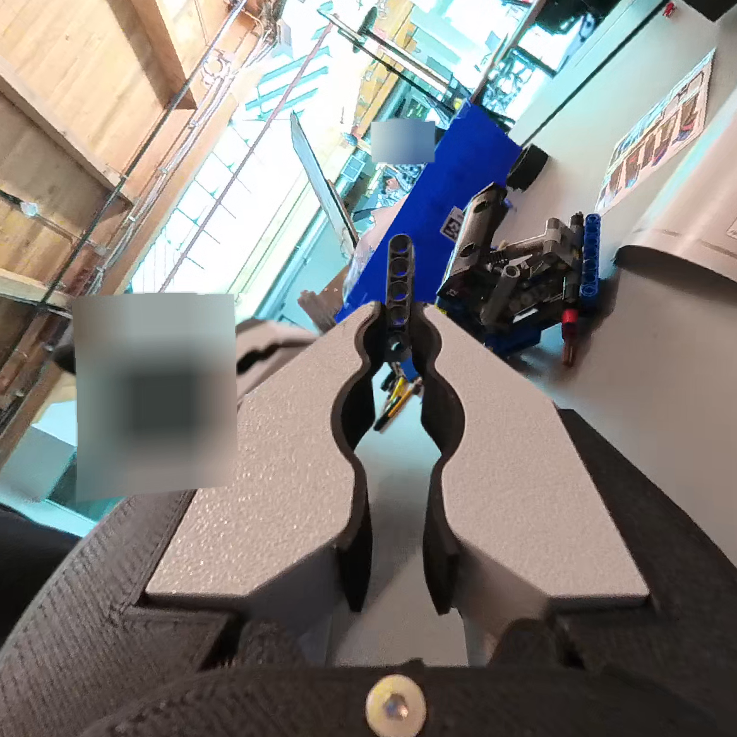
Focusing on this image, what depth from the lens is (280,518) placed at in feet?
0.245

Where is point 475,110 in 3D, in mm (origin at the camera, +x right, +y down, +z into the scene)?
(143, -331, 637)

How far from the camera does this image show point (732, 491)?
0.120 m

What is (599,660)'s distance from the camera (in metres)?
0.056

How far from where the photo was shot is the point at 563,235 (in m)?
0.238

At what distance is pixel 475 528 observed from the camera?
7.2 cm

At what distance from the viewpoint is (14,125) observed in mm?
3687

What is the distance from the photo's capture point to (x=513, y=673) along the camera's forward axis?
52 mm

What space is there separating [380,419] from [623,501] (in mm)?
483

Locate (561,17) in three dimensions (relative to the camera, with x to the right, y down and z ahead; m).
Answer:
(0.794, -1.416, 1.970)

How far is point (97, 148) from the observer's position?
4647mm

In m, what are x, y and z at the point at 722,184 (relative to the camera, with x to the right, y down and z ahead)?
(0.111, -0.057, 0.149)

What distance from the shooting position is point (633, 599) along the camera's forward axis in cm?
6.2
